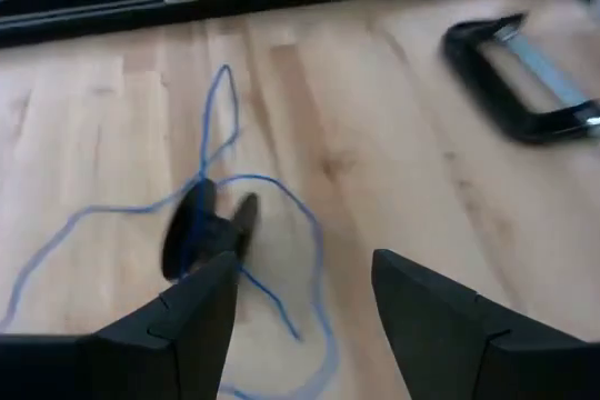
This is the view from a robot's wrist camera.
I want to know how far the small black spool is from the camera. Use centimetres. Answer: 22.5 cm
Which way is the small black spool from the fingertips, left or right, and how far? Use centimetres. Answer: 3.9 cm to the left
